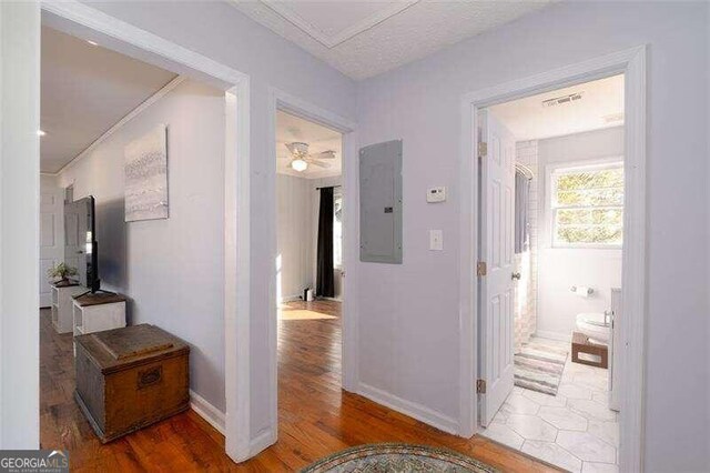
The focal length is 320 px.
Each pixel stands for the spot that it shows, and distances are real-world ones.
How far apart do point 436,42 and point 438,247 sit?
4.33 ft

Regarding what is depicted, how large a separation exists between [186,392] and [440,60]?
9.57 feet

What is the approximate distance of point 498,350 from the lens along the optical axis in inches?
90.4

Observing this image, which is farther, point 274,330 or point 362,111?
point 362,111

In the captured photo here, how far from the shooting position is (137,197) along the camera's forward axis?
2.93 metres

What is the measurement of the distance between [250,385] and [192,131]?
1788mm

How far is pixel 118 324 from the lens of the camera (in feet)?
10.2

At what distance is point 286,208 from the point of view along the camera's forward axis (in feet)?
20.7

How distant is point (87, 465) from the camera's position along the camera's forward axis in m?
1.72

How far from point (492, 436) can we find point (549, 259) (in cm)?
272

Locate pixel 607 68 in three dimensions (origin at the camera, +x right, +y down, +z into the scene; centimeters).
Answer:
(124, -83, 155)

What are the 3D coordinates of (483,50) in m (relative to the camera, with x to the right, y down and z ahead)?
(0.79, -1.15, 1.95)

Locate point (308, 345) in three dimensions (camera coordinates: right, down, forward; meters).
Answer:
(-0.54, 1.27, 3.68)

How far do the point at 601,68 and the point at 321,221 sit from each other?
5.28m

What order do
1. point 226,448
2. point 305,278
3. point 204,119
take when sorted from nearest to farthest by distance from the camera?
point 226,448, point 204,119, point 305,278

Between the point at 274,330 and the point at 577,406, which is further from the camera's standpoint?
the point at 577,406

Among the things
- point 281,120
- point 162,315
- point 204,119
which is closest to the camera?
point 204,119

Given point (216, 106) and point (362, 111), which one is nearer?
point (216, 106)

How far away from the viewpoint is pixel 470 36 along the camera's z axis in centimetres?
197

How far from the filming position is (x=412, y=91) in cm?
226

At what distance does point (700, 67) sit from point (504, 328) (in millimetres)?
1800

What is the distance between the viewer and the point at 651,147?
143cm

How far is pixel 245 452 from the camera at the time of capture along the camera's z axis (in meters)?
1.76
